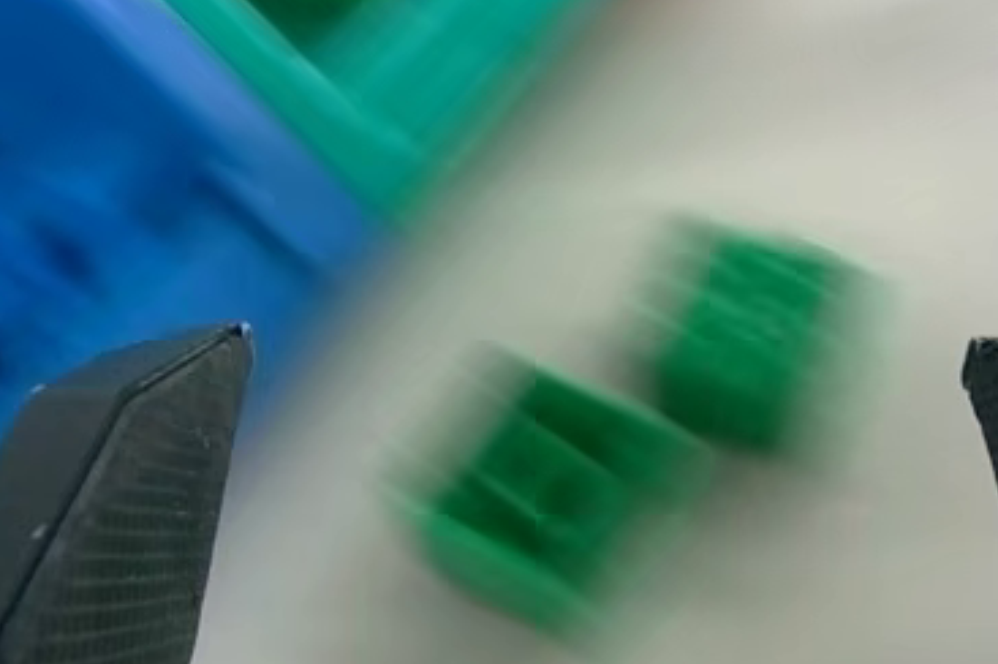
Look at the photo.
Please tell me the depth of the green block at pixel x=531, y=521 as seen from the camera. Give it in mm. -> Around 163 mm.
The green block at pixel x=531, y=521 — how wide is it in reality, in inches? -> Looks like 1.2 in.
